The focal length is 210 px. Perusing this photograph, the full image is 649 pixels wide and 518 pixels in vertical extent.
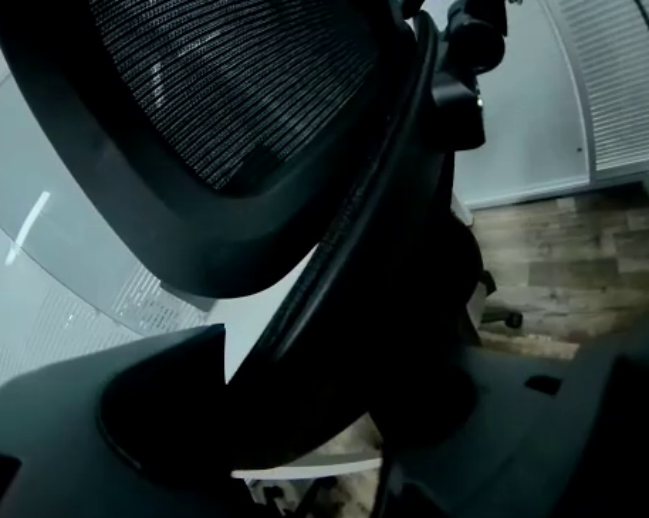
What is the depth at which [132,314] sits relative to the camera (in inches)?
26.59

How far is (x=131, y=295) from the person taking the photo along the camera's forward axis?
0.67 metres

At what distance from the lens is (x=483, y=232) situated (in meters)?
0.98

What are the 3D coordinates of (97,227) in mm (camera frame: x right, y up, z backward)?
(-893, 86, -565)

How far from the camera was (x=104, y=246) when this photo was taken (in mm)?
590

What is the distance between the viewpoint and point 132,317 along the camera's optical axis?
67.5cm

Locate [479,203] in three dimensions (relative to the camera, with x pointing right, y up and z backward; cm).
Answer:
(82.4, 25.9, -101.0)

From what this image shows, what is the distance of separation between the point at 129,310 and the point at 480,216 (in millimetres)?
1697

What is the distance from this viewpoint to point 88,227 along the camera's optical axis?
54.3 centimetres

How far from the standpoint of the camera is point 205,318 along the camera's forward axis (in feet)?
2.80

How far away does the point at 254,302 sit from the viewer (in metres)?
0.69

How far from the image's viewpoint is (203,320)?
84.9 centimetres

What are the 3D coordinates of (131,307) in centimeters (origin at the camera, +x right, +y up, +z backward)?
(-76.9, -23.3, -67.1)
